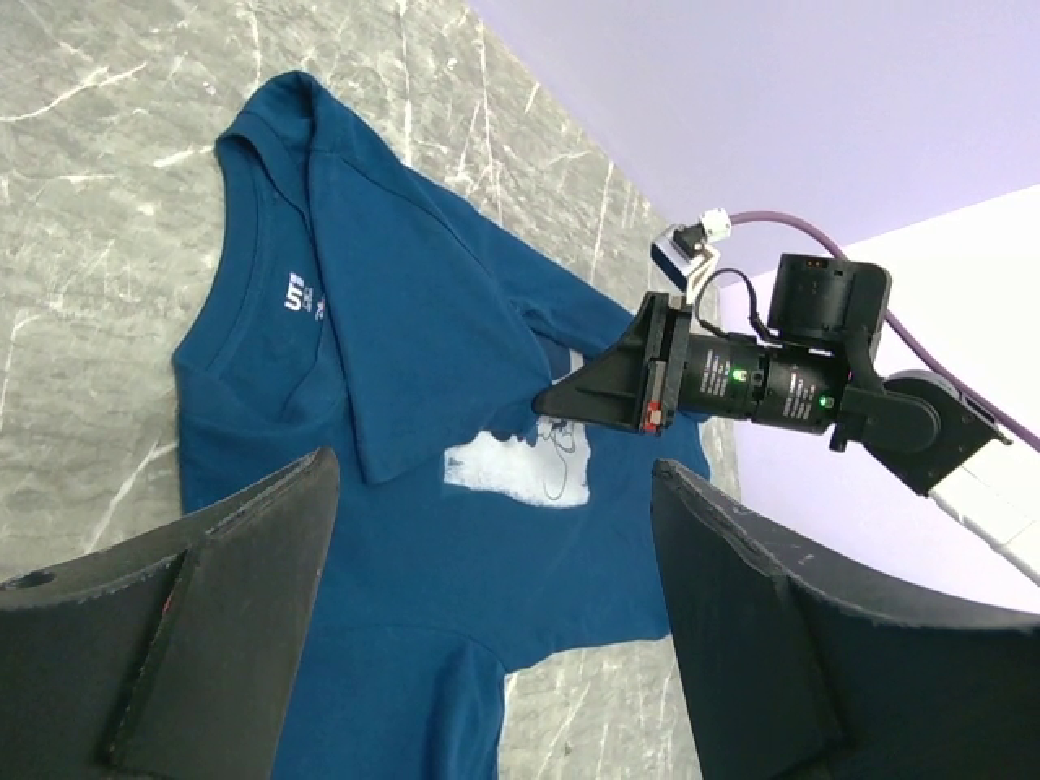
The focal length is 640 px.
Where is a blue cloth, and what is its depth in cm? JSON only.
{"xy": [377, 324], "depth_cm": 40.4}
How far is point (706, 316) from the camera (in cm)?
93.3
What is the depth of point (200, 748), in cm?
8.8
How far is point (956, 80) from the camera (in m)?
0.664
